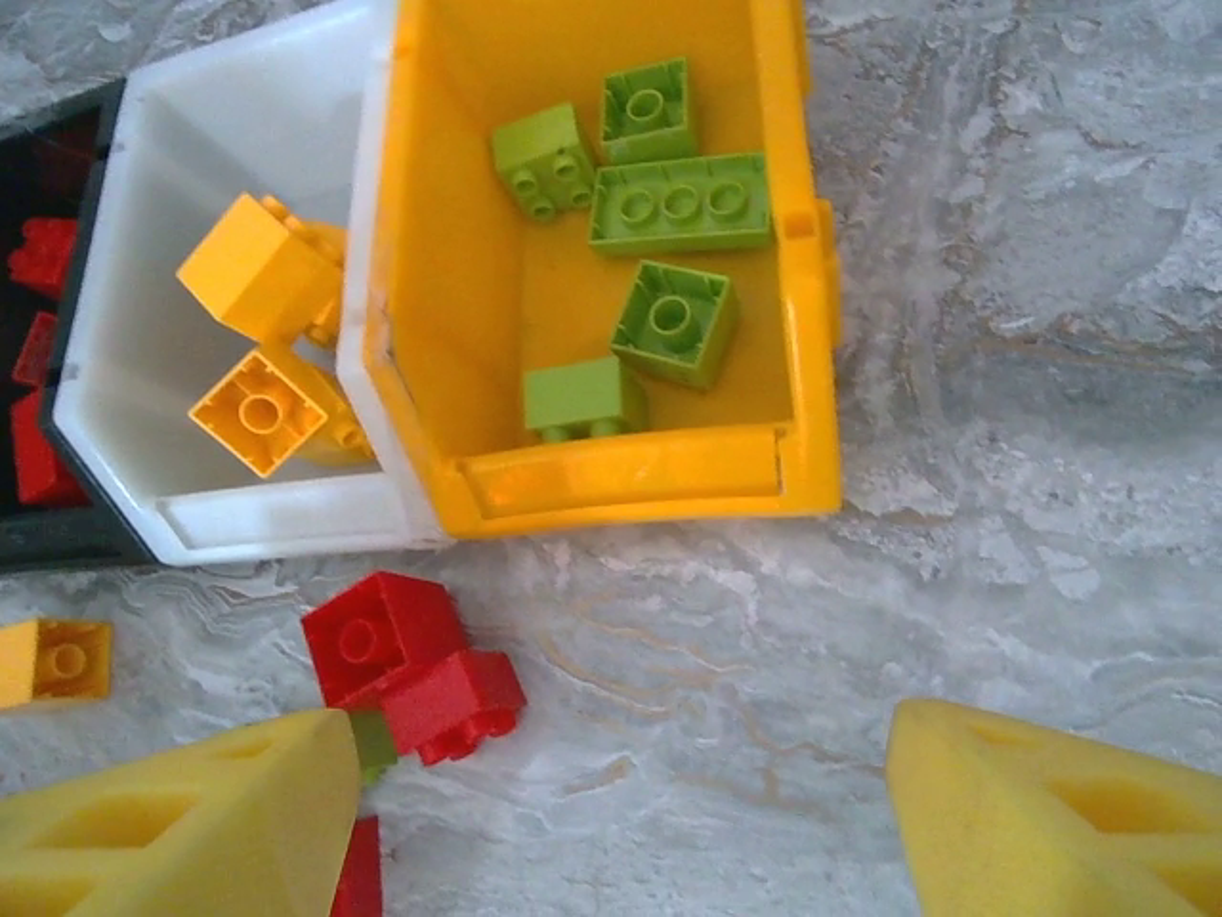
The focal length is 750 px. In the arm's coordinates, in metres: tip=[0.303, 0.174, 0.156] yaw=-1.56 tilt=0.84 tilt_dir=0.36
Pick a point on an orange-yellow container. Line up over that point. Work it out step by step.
Orange-yellow container: at (485, 295)
Going straight down, the gripper lands at: (789, 724)
Error right in the picture ~ -0.083 m
Error up in the picture ~ 0.140 m
Picture right, in the arm's axes = (cos(yaw), sin(yaw)) = (cos(-1.56), sin(-1.56)) = (0.011, -1.000)
Picture up, in the arm's axes = (-sin(yaw), cos(yaw)) = (1.000, 0.011)
Move = error right * picture right + error up * picture up = -0.083 * (0.011, -1.000) + 0.140 * (1.000, 0.011) = (0.139, 0.085) m
Goal = tip + move = (0.303, 0.174) + (0.139, 0.085) = (0.442, 0.259) m
Distance to move = sqrt(0.139**2 + 0.085**2) = 0.163 m
Lined up already (within 0.02 m)? 0.163 >= 0.02, so no
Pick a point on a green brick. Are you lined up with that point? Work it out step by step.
Green brick: at (684, 205)
Going straight down, the gripper lands at: (789, 724)
Error right in the picture ~ -0.017 m
Error up in the picture ~ 0.170 m
Picture right, in the arm's axes = (cos(yaw), sin(yaw)) = (cos(-1.56), sin(-1.56)) = (0.011, -1.000)
Picture up, in the arm's axes = (-sin(yaw), cos(yaw)) = (1.000, 0.011)
Move = error right * picture right + error up * picture up = -0.017 * (0.011, -1.000) + 0.170 * (1.000, 0.011) = (0.170, 0.019) m
Goal = tip + move = (0.303, 0.174) + (0.170, 0.019) = (0.473, 0.193) m
Distance to move = sqrt(0.170**2 + 0.019**2) = 0.171 m
Lined up (within 0.02 m)? 0.171 >= 0.02, so no
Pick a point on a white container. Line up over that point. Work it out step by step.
White container: at (260, 113)
Going straight down, the gripper lands at: (789, 724)
Error right in the picture ~ -0.172 m
Error up in the picture ~ 0.226 m
Picture right, in the arm's axes = (cos(yaw), sin(yaw)) = (cos(-1.56), sin(-1.56)) = (0.011, -1.000)
Picture up, in the arm's axes = (-sin(yaw), cos(yaw)) = (1.000, 0.011)
Move = error right * picture right + error up * picture up = -0.172 * (0.011, -1.000) + 0.226 * (1.000, 0.011) = (0.224, 0.174) m
Goal = tip + move = (0.303, 0.174) + (0.224, 0.174) = (0.527, 0.348) m
Distance to move = sqrt(0.224**2 + 0.174**2) = 0.284 m
Lined up already (within 0.02 m)? 0.284 >= 0.02, so no
